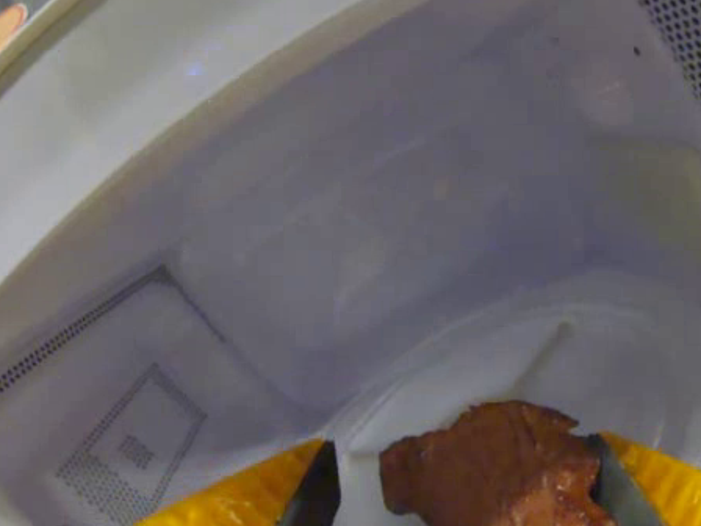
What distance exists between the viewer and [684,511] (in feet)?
0.260

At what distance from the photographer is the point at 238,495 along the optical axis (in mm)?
107

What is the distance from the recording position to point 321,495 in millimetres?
125

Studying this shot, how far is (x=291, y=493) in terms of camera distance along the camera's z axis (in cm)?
11.1

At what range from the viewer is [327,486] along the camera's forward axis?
0.436 feet
